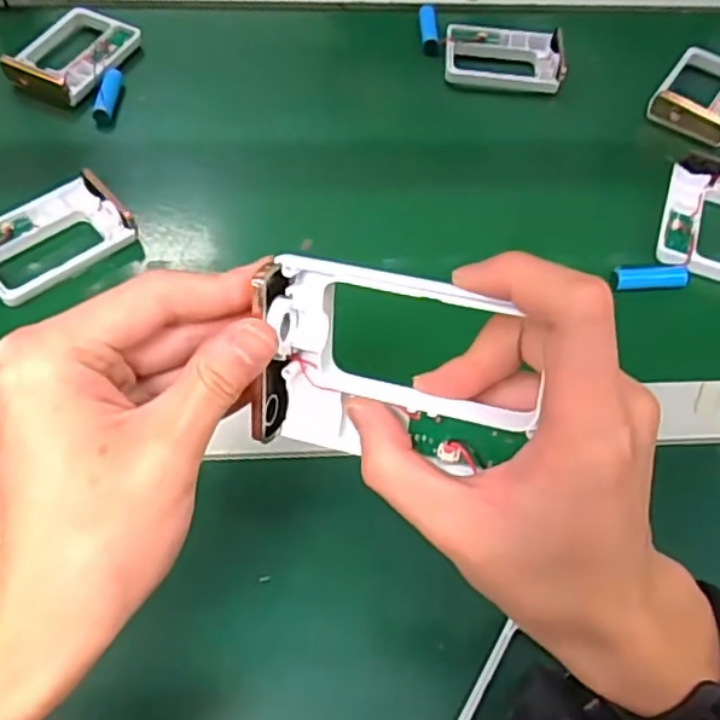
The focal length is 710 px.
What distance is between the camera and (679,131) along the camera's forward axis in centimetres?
58.6

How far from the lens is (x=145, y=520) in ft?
0.664

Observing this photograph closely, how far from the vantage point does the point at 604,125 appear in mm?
593

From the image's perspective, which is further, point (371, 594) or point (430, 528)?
point (371, 594)

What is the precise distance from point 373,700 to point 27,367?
9.68 inches

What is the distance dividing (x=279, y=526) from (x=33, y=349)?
8.00 inches

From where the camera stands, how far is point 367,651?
360mm

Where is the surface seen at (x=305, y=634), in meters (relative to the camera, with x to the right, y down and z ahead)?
(-0.028, 0.140, 0.364)

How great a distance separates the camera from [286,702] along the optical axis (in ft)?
1.158

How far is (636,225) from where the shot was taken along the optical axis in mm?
521

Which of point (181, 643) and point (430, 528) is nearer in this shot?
point (430, 528)

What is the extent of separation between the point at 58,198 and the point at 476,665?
405 mm

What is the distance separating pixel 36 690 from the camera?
199 mm

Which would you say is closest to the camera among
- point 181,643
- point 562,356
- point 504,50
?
point 562,356

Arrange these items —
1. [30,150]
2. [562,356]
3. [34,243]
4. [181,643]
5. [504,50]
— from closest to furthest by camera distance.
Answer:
[562,356] < [181,643] < [34,243] < [30,150] < [504,50]

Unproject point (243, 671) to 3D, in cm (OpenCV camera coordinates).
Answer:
(-5.8, 15.5, 35.7)

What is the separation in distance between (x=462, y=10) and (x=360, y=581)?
0.530 meters

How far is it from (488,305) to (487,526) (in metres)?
0.067

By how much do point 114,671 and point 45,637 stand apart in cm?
16.2

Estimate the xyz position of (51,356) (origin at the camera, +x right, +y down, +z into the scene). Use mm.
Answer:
(-86, -1, 199)

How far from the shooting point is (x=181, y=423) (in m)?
0.212

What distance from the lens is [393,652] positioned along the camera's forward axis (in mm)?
357

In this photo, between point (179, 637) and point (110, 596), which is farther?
point (179, 637)
